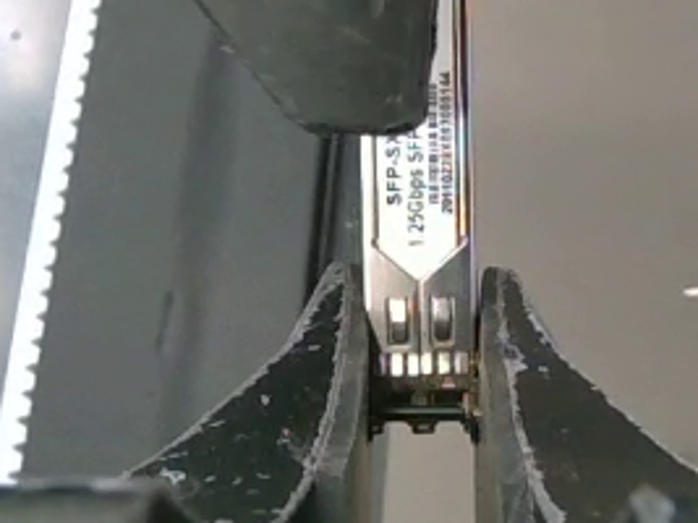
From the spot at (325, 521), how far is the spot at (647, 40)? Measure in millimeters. 388 mm.
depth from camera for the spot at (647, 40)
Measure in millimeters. 418 mm.
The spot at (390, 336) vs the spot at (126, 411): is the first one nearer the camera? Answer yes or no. Yes.
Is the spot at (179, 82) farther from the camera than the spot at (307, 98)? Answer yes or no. Yes.
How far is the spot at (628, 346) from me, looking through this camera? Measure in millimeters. 399 mm.
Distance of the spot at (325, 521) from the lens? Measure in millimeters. 68 mm.
